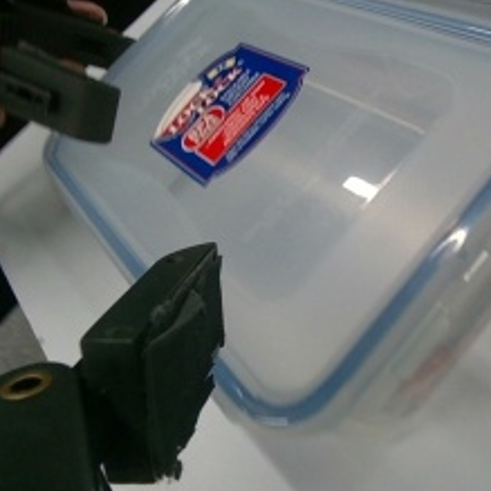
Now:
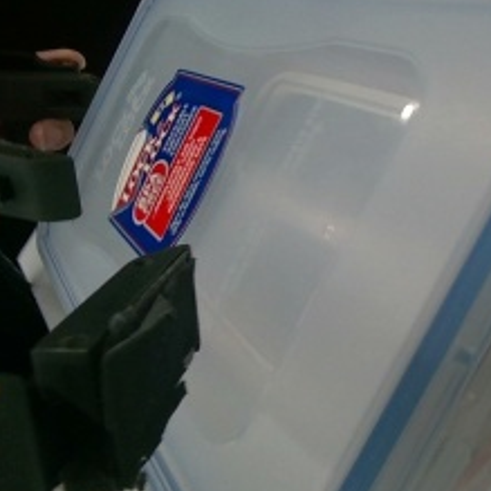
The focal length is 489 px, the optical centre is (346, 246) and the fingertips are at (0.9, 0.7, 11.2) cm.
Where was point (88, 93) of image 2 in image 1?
[117, 44]
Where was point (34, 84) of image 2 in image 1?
[65, 25]
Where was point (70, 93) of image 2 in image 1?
[94, 41]
